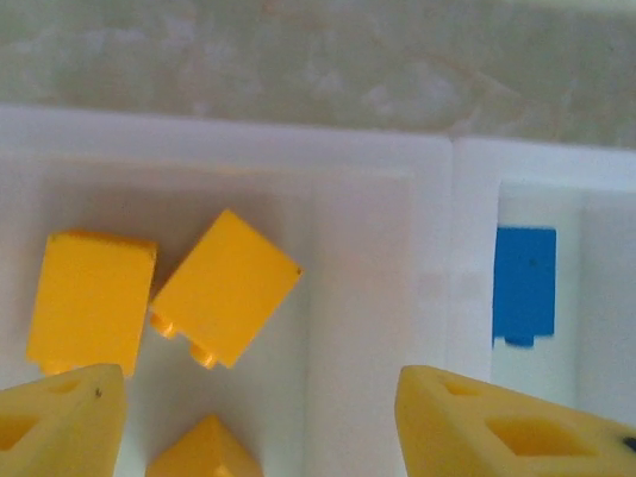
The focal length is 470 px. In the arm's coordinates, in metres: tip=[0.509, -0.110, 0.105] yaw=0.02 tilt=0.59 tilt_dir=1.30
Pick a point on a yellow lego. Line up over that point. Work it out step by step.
Yellow lego: at (205, 465)
Where the gripper would land: (231, 316)
Gap right in the picture ≈ -0.008 m
Gap up in the picture ≈ -0.047 m
Picture right, in the arm's axes = (cos(yaw), sin(yaw)) = (cos(0.02), sin(0.02)) = (1.000, 0.020)
Picture up, in the arm's axes = (-sin(yaw), cos(yaw)) = (-0.020, 1.000)
Move = gap right × picture right + gap up × picture up = -0.008 × (1.000, 0.020) + (-0.047) × (-0.020, 1.000) = (-0.007, -0.047) m
New position = tip + move = (0.509, -0.110) + (-0.007, -0.047) = (0.502, -0.157) m
Length of the move = √((-0.007)² + (-0.047)²) = 0.048 m
Already lined up (within 0.02 m)? 0.048 ≥ 0.02, so no
